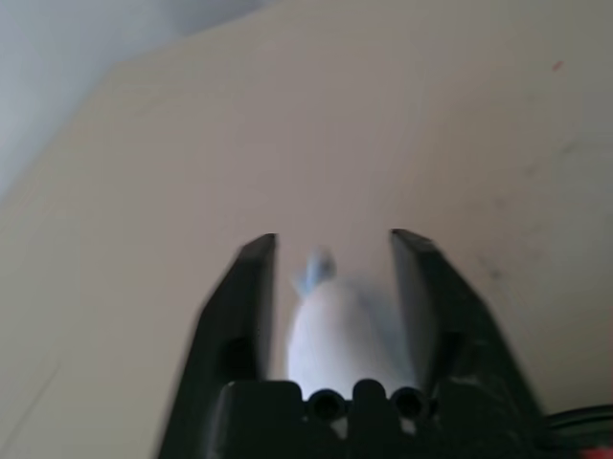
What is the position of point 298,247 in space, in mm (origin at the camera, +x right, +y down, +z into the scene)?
(-7, 13, 310)

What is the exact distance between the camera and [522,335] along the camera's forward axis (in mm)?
201

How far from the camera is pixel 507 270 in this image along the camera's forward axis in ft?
0.73

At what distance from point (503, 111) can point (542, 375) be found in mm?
197

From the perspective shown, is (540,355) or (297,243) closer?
(540,355)

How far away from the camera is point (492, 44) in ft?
1.11

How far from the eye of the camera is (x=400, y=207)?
0.28m

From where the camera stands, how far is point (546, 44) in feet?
1.01

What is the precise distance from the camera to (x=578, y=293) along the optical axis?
200mm

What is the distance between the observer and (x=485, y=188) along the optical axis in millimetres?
260

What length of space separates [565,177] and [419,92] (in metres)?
0.16

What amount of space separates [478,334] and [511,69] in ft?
1.02

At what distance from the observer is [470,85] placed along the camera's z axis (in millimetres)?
321

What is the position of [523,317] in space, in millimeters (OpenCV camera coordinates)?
(118, 47, 206)

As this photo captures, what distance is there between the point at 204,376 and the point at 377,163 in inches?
10.85

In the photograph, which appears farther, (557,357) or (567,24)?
(567,24)
